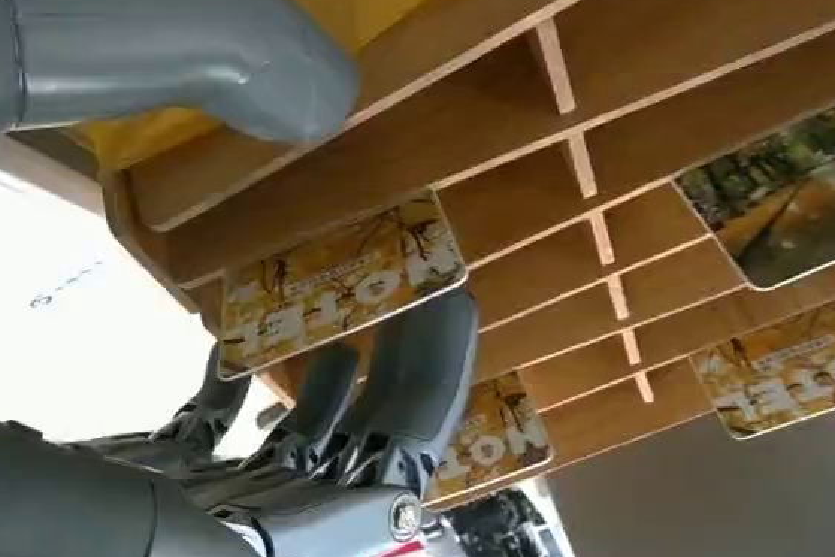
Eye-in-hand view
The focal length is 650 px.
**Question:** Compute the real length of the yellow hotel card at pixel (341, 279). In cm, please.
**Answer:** 5.7cm

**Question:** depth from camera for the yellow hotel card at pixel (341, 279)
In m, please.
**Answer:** 0.142m

